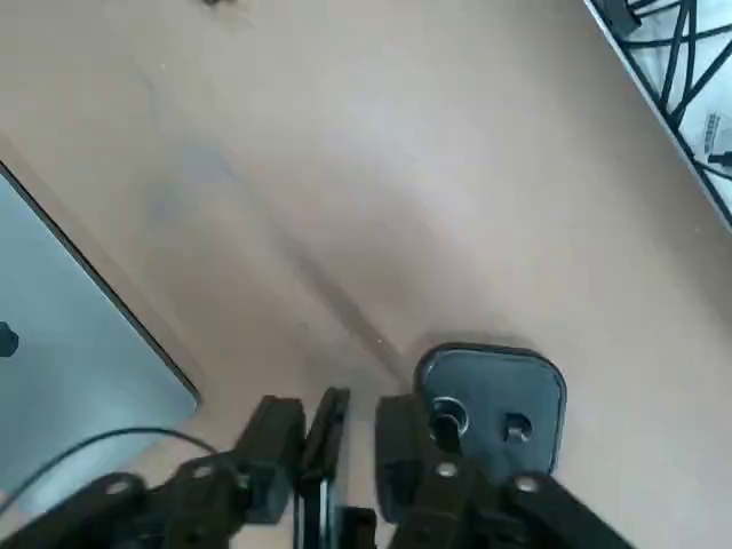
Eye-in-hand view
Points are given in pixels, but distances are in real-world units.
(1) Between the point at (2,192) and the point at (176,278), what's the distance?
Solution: Roughly 15.8 cm
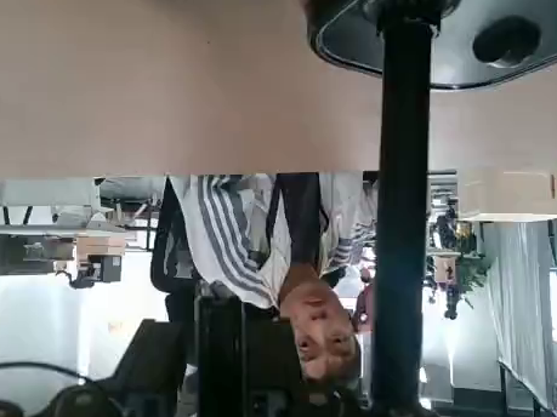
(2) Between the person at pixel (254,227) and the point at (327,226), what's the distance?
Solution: Roughly 17.9 cm
